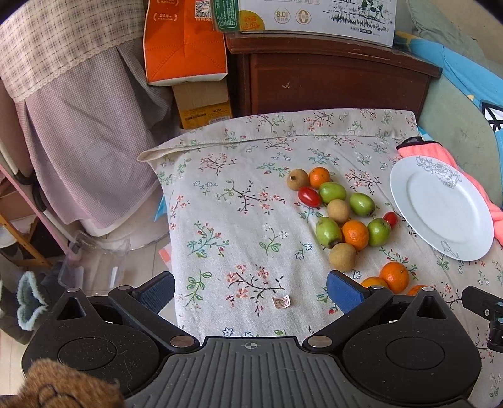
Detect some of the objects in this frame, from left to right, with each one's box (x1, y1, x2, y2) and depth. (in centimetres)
1. clear plastic container: [58, 231, 130, 296], 57.9 cm
2. orange paper bag: [143, 0, 227, 86], 36.5 cm
3. brown cardboard box: [172, 78, 232, 129], 49.8 cm
4. small paper label: [272, 295, 291, 309], 20.9 cm
5. brown round fruit: [286, 169, 310, 191], 29.3 cm
6. red cherry tomato: [298, 187, 321, 207], 28.1 cm
7. orange fruit: [309, 167, 331, 189], 29.2 cm
8. brown round fruit: [327, 199, 350, 225], 25.6 cm
9. brown round fruit: [329, 243, 357, 272], 21.5 cm
10. orange fruit: [342, 220, 369, 251], 22.6 cm
11. orange fruit: [361, 277, 388, 288], 19.4 cm
12. orange fruit: [379, 261, 409, 294], 19.6 cm
13. red cherry tomato: [383, 212, 399, 228], 25.3 cm
14. pink cloth: [397, 142, 503, 245], 33.4 cm

